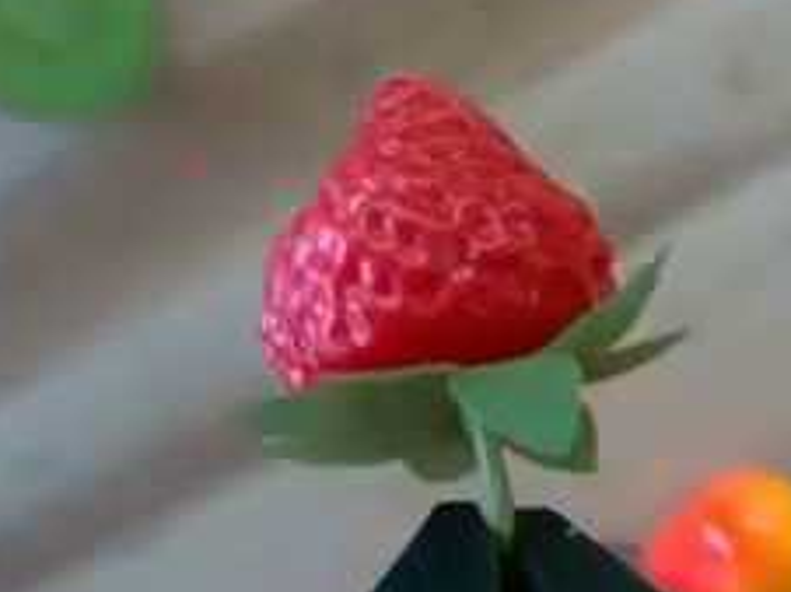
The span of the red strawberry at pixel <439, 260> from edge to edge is 2.8 centimetres.
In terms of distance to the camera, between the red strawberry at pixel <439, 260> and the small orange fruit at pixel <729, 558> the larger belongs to the small orange fruit.
